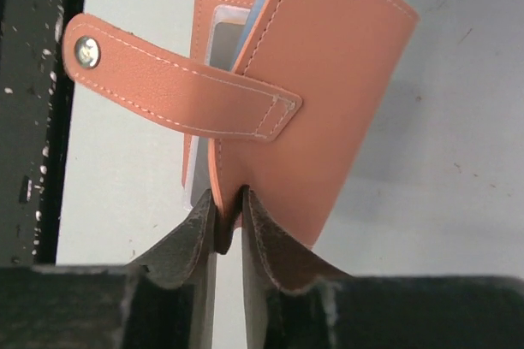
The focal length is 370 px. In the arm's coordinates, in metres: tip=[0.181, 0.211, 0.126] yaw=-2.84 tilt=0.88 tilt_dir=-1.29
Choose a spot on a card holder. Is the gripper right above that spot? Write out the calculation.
Card holder: pixel (282, 111)
Going straight down, the gripper lands at: (229, 196)
Error right in the image: about 0.017 m
Error up in the image: about 0.032 m
Image right, in the arm's axes = (cos(yaw), sin(yaw)) = (cos(-2.84), sin(-2.84)) = (-0.955, -0.297)
Image up, in the arm's axes = (-sin(yaw), cos(yaw)) = (0.297, -0.955)
Move = error right * image right + error up * image up = 0.017 * (-0.955, -0.297) + 0.032 * (0.297, -0.955) = (-0.007, -0.036) m
Target = tip + move = (0.181, 0.211) + (-0.007, -0.036) = (0.174, 0.175) m
Distance to move = sqrt((-0.007)^2 + (-0.036)^2) = 0.037 m
Lined up (within 0.02 m)? 0.037 >= 0.02, so no
